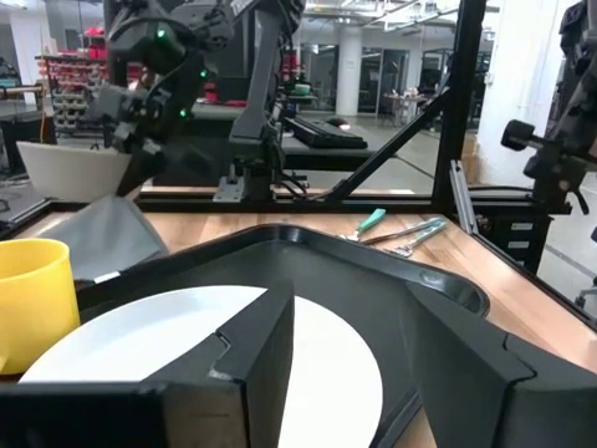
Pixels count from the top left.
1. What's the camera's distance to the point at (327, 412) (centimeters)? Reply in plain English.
The camera sees the point at (327, 412) at a depth of 28 centimeters.
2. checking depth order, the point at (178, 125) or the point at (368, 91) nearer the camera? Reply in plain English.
The nearer to the camera, of the point at (178, 125) and the point at (368, 91), is the point at (178, 125).
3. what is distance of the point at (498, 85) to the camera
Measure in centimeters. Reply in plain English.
In this image, the depth of the point at (498, 85) is roughly 354 centimeters.
